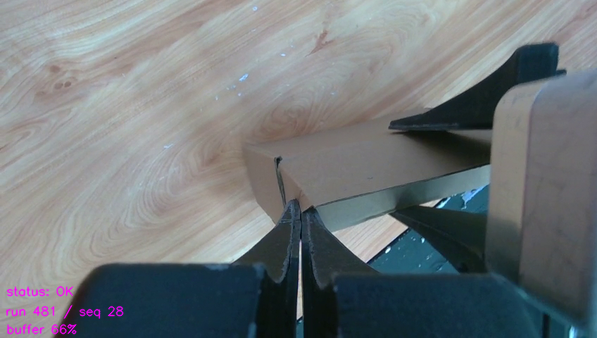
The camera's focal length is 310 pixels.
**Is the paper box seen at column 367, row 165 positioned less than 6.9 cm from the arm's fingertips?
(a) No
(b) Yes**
b

